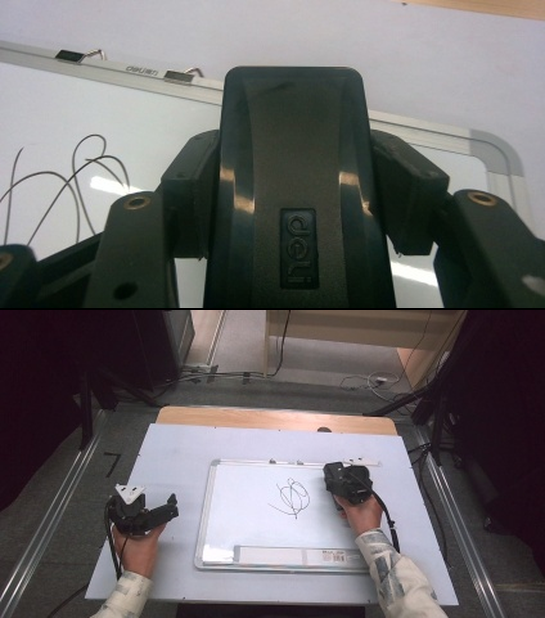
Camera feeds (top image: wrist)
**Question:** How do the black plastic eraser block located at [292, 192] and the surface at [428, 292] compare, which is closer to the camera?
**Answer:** the black plastic eraser block located at [292, 192]

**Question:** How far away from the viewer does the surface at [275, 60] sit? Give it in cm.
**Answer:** approximately 20.4cm

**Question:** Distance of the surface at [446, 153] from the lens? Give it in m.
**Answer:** approximately 0.160m

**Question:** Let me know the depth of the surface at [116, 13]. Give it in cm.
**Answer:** approximately 23.1cm

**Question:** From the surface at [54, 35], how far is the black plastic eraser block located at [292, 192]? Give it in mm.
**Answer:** approximately 248mm

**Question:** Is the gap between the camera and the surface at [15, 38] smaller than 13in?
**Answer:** yes

